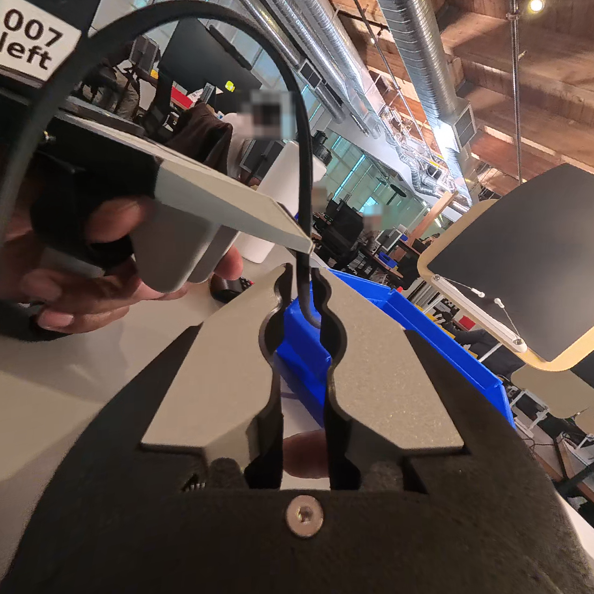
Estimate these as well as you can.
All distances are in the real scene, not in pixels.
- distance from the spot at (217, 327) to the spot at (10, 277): 0.4 ft
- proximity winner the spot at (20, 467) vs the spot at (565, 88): the spot at (20, 467)
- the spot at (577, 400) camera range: 5.1 ft
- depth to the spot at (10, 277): 0.5 ft
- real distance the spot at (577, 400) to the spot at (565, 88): 9.9 ft
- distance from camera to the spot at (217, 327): 0.3 ft
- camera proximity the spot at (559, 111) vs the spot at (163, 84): the spot at (163, 84)
